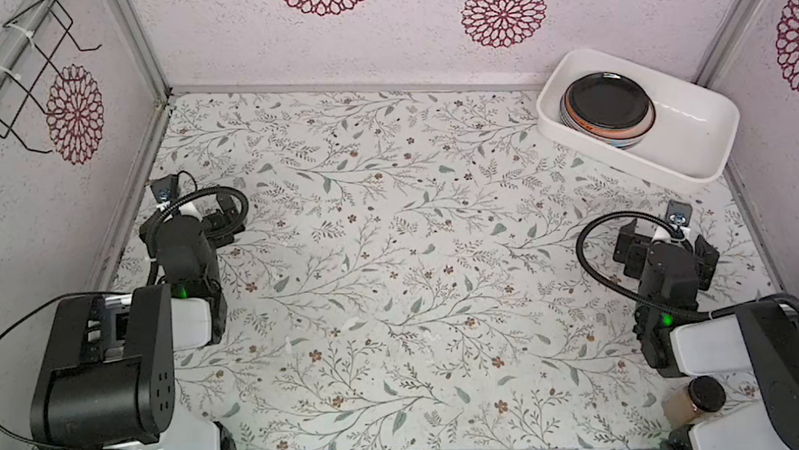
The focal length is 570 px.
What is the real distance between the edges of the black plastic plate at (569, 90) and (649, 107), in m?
0.16
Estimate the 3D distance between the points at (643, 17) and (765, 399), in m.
0.84
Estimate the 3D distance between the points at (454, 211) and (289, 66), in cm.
49.8
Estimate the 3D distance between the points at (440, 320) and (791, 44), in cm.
79.1
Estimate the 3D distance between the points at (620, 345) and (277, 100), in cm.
80.6
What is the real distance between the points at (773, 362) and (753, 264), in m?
0.57
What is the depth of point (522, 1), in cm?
113.9
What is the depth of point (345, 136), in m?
1.16
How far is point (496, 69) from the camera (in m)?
1.27
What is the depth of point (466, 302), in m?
0.94
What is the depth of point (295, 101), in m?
1.23
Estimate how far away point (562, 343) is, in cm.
89.0
